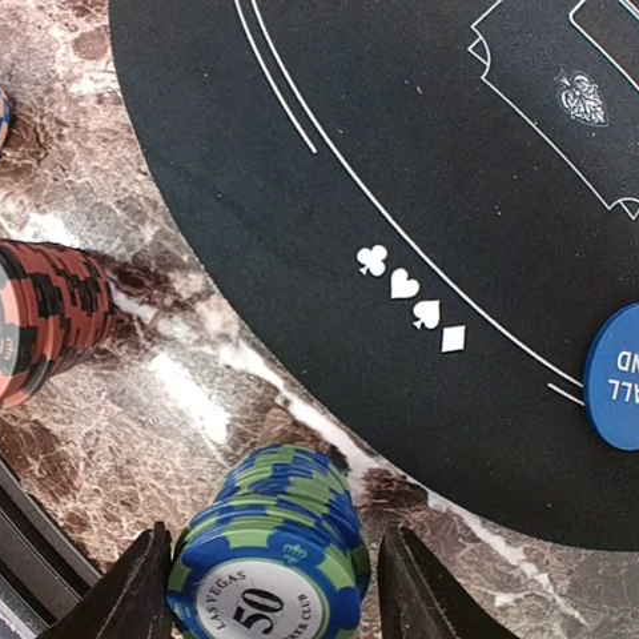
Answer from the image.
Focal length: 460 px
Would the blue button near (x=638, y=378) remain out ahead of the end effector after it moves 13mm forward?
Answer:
Yes.
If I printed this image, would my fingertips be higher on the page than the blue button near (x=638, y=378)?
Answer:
No.
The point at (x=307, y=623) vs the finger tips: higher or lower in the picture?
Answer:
Lower.
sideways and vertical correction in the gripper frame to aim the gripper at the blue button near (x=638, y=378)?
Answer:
Right: 11.6cm / up: 2.1cm.
